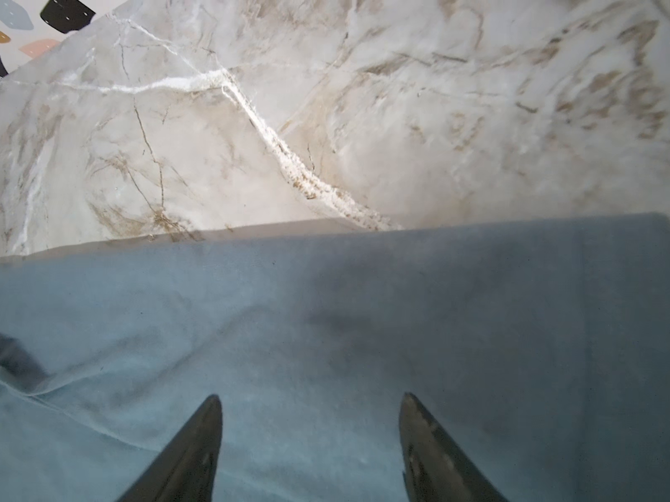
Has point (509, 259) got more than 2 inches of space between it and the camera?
yes
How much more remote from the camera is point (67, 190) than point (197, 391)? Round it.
approximately 3 inches
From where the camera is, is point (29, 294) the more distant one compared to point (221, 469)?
yes
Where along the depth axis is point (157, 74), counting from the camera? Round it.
approximately 8 inches
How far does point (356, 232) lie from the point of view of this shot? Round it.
approximately 5 inches
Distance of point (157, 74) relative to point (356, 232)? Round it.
approximately 8 inches
